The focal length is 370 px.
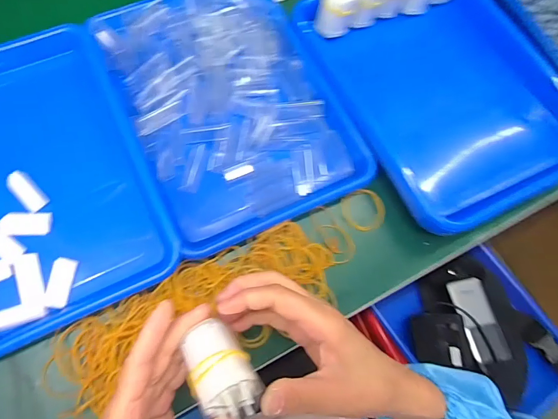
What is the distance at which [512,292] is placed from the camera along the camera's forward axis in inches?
28.65

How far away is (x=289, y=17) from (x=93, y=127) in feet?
0.918

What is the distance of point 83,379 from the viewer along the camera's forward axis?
1.079 feet

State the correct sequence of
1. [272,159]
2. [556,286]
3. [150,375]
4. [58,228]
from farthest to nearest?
[556,286], [272,159], [58,228], [150,375]

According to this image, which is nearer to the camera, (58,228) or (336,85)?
(58,228)

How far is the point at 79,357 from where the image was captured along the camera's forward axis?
336mm

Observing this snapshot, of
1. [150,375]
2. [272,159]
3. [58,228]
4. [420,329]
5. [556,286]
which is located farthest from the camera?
[556,286]

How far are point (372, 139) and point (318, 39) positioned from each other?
0.148 metres

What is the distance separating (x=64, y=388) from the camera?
32.6 cm

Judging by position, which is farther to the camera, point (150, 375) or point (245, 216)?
point (245, 216)

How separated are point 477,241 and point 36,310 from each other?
0.471 m

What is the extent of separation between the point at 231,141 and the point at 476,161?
11.76 inches

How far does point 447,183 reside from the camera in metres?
0.455

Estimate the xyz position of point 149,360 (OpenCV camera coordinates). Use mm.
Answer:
(-88, 102, 240)

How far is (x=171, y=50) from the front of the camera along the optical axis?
0.430 meters

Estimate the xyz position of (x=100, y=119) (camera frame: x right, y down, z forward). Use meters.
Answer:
(-0.208, -0.104, 0.396)

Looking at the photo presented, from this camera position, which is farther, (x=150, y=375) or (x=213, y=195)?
(x=213, y=195)

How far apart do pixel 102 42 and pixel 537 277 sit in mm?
1579

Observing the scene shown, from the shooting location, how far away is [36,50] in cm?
39.3

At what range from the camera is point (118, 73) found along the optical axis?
41.1 centimetres

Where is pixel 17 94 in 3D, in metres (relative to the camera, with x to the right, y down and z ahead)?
(-0.309, -0.136, 0.387)

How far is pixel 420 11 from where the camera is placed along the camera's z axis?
523 mm

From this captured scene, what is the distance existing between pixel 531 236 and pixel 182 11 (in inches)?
53.31
